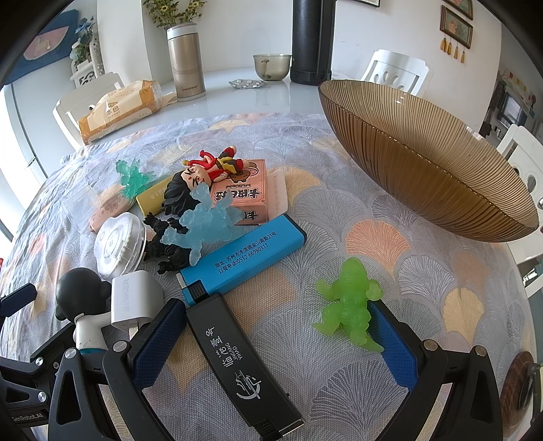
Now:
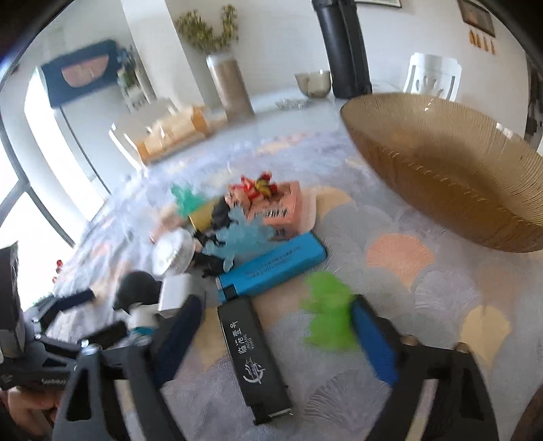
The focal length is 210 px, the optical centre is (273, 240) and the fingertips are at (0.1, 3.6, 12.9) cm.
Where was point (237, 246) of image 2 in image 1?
[203, 233]
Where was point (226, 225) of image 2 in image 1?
[187, 207]
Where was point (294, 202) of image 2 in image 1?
[263, 181]
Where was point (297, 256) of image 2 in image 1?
[273, 243]
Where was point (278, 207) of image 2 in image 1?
[244, 186]
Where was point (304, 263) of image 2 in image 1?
[283, 250]
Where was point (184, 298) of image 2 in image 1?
[143, 303]
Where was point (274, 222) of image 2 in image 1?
[243, 203]
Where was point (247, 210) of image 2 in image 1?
[209, 189]
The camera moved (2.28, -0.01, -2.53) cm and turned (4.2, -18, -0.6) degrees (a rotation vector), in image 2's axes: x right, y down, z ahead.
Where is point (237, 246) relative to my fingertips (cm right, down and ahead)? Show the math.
Match in image 1: (203, 233)
Lens distortion: small
With the camera's turn undone = (203, 233) rotated by (-4.2, 18, 0.6) degrees = (271, 248)
Shift in x = 271 - 237 = 34 px
Pixels from centre = 271 - 273 = -2 px
Depth = (focal length * move right - pixels from centre * move ahead) / shift = (210 * 2.28 - (-2) * (-2.53)) / 34 = (478.8 - 5.06) / 34 = 473.74 / 34 = 13.9 cm
Right of the camera = (x - centre x) * depth / focal length = (237 - 273) * 13.9 / 210 = -2.4 cm
Down from the camera = (y - centre y) * depth / focal length = (246 - 240) * 13.9 / 210 = 0.4 cm
Offset = (right, down, depth) - fingertips = (-2.4, 0.4, 13.9) - (0.1, 3.6, 12.9) = (-2.5, -3.2, 1.0) cm
Between the fingers? no
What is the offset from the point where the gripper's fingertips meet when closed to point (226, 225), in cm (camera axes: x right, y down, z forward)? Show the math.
Match in image 1: (187, 207)
Lens distortion: too large to triangulate
Depth: about 17.9 cm
Right of the camera = (x - centre x) * depth / focal length = (226 - 273) * 17.9 / 210 = -4.0 cm
Down from the camera = (y - centre y) * depth / focal length = (225 - 240) * 17.9 / 210 = -1.3 cm
Offset = (right, down, depth) - fingertips = (-4.0, -1.3, 17.9) - (0.1, 3.6, 12.9) = (-4.1, -4.9, 5.0) cm
Between the fingers? no
